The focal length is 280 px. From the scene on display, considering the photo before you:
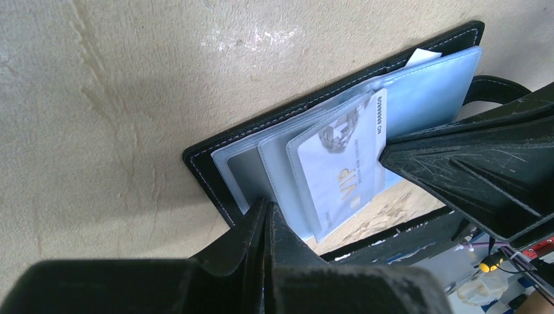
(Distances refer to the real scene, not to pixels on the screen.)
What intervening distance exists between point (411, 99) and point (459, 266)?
61.5cm

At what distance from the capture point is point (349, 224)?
239 millimetres

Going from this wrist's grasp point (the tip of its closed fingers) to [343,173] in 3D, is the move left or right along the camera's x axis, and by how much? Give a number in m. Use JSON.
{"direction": "right", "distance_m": 0.043}

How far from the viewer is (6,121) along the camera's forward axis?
8.3cm

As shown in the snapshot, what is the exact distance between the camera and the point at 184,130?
11.1 cm

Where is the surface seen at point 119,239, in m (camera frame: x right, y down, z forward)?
(-0.078, 0.038, 0.135)

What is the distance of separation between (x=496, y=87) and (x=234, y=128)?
17.2cm

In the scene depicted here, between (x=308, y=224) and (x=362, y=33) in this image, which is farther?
(x=308, y=224)

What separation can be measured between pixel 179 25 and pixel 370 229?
0.240 metres

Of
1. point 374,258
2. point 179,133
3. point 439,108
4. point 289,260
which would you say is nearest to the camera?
point 289,260

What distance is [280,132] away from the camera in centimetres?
12.4

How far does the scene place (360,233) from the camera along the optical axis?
263mm

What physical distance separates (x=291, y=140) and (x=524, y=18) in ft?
0.498

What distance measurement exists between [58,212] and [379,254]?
0.302 metres

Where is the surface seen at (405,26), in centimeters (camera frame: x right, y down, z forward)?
(5.5, -5.9, 12.3)

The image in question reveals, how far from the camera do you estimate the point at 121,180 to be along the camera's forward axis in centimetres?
11.4

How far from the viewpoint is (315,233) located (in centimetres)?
17.9

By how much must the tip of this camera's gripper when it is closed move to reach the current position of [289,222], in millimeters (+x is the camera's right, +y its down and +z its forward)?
(13, 13, 18)

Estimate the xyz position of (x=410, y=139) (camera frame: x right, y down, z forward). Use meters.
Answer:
(0.073, -0.012, 0.158)

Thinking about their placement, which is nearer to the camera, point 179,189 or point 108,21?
point 108,21

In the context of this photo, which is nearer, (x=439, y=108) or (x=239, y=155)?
(x=239, y=155)

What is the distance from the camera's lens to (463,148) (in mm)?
141

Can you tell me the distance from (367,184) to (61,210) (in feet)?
0.521

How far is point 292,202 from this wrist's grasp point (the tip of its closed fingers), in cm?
1.6

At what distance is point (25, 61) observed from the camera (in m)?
0.076

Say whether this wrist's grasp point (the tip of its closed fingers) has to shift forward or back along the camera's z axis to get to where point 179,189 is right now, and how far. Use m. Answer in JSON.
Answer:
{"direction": "back", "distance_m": 0.018}

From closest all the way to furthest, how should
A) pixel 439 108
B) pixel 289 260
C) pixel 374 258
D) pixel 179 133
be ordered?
pixel 289 260 → pixel 179 133 → pixel 439 108 → pixel 374 258
